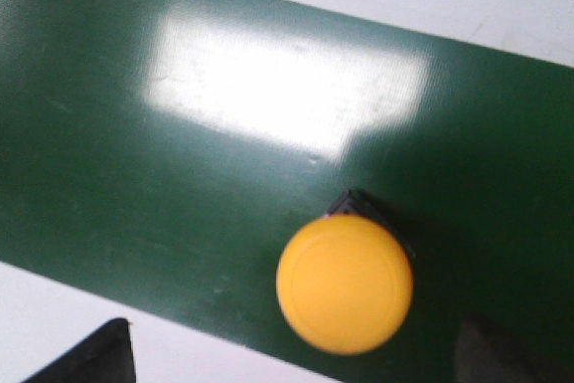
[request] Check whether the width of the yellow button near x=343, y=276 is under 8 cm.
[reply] Yes.
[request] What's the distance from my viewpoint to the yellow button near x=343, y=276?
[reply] Around 13.7 cm.
